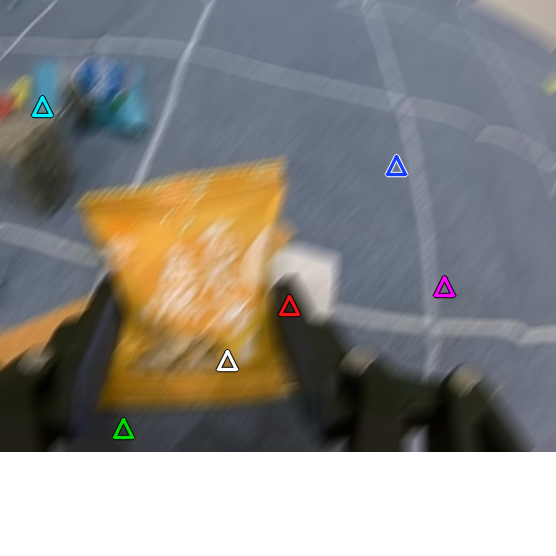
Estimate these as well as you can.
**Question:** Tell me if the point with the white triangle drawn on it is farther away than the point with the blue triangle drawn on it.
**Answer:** no

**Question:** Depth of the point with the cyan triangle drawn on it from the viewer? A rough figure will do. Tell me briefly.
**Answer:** It's roughly 0.13m from the lens.

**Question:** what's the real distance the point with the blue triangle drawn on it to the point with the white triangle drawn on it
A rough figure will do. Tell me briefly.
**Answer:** It's about 0.12m.

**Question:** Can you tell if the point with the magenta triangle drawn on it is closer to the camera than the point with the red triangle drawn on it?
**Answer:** no

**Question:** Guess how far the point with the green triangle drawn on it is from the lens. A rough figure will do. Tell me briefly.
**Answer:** About 0.10m from the camera.

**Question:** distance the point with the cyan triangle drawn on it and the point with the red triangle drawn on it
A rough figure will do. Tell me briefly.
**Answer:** Somewhere around 0.13m.

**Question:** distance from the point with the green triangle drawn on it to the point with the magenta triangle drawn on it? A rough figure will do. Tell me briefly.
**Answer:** About 0.13m apart.

